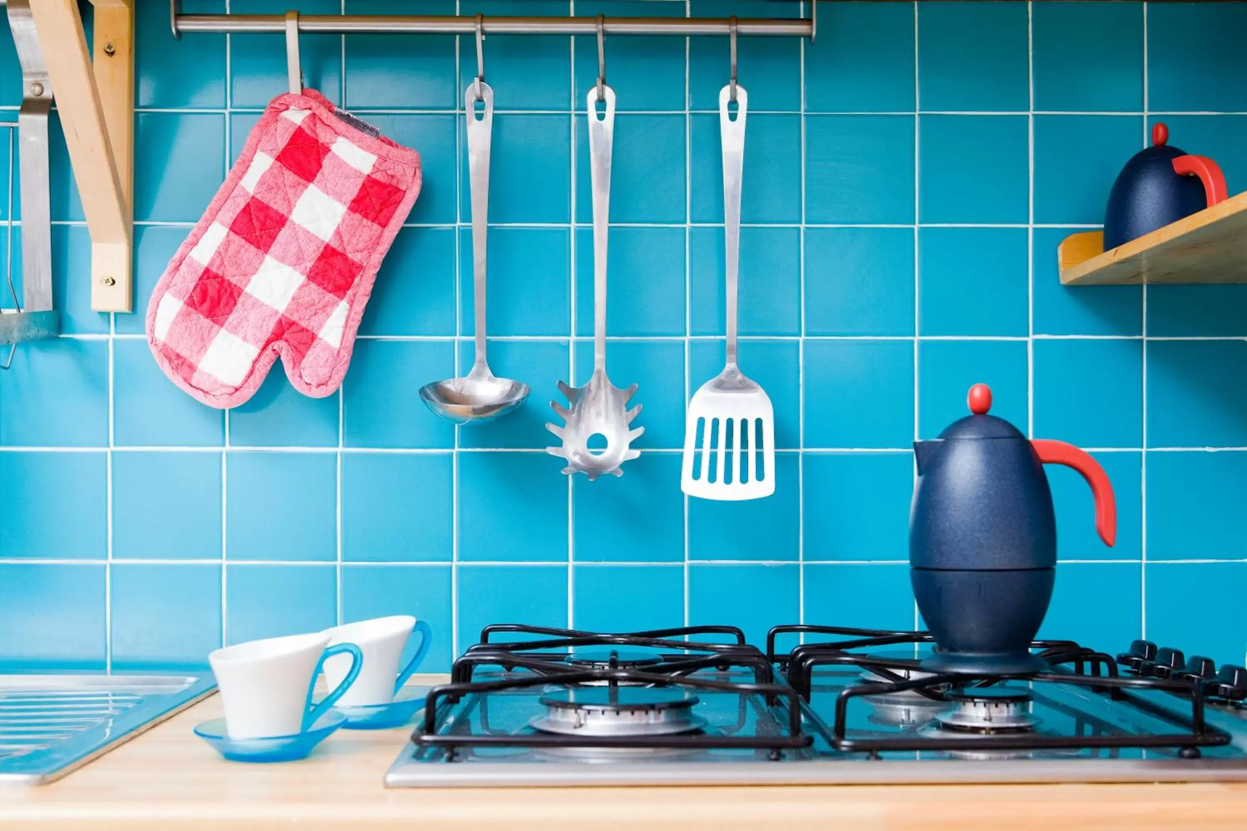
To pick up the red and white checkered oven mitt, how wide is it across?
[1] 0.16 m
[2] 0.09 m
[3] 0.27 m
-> 1
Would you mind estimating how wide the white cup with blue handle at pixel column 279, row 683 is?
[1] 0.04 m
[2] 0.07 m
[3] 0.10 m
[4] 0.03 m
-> 2
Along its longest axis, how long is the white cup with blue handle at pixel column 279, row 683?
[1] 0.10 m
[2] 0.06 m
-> 1
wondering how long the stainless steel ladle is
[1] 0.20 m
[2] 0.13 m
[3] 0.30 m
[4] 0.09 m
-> 3
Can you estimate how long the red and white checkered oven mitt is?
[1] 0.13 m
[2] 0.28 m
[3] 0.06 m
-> 2
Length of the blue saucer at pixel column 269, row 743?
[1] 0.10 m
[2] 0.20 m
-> 1
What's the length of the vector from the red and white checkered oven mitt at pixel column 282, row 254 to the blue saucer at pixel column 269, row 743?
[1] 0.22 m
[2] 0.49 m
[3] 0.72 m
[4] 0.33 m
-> 2
